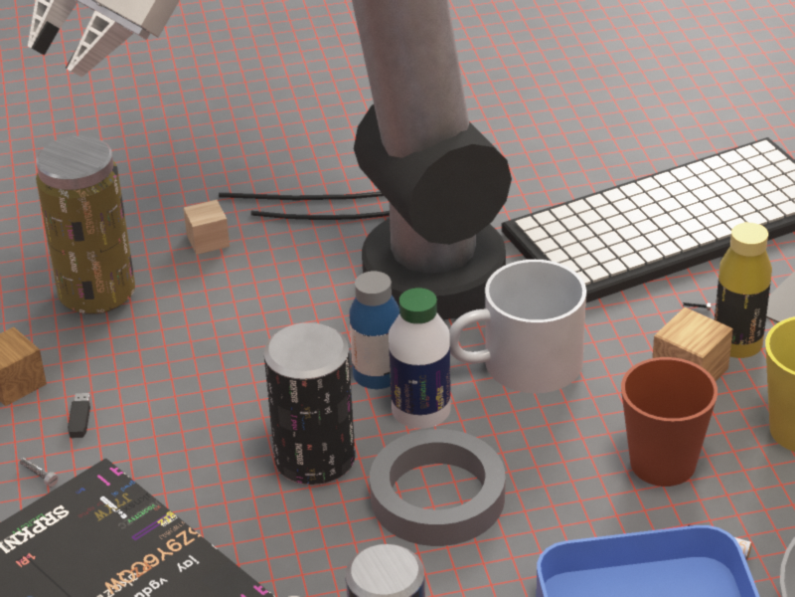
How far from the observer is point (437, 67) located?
4.921 ft

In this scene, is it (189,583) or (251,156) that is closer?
(189,583)

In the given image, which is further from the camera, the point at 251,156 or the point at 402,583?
the point at 251,156

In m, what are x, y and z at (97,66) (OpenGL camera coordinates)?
(-0.325, 0.252, -1.991)

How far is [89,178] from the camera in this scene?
5.143ft

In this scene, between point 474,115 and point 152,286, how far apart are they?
40.7cm

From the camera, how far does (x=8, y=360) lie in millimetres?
1548

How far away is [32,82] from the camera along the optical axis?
1.970 metres

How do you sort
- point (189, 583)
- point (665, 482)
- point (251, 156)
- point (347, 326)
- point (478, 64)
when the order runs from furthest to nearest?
point (478, 64) → point (251, 156) → point (347, 326) → point (665, 482) → point (189, 583)

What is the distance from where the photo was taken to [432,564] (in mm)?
1409

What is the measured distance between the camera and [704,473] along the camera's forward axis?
1477 mm

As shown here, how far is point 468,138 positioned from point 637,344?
0.776ft

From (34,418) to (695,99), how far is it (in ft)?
2.537

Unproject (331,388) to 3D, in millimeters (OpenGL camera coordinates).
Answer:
(-51, -69, -1418)

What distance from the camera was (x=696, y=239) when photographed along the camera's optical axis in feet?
5.548

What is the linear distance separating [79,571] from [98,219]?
34.4 cm

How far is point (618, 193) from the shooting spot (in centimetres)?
175.0
